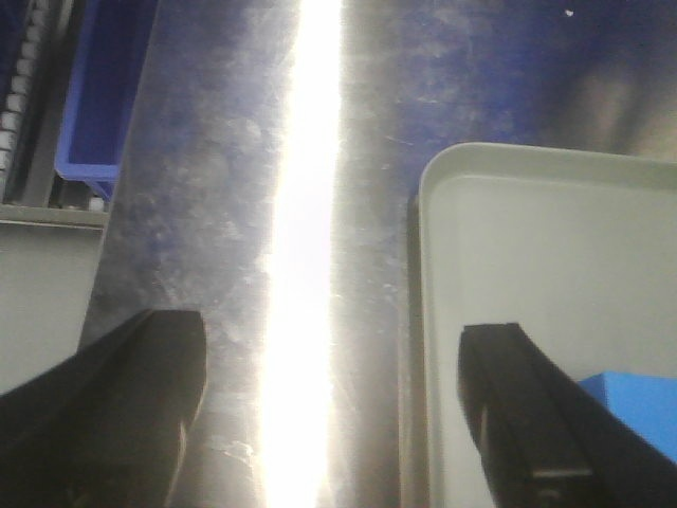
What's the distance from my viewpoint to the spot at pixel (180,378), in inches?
3.9 inches
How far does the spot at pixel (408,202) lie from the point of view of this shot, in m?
0.269 meters
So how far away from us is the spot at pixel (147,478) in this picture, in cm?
8.0 centimeters
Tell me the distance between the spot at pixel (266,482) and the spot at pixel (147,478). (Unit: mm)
140 millimeters
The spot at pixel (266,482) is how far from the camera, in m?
0.207 meters
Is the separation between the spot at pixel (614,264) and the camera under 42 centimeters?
yes
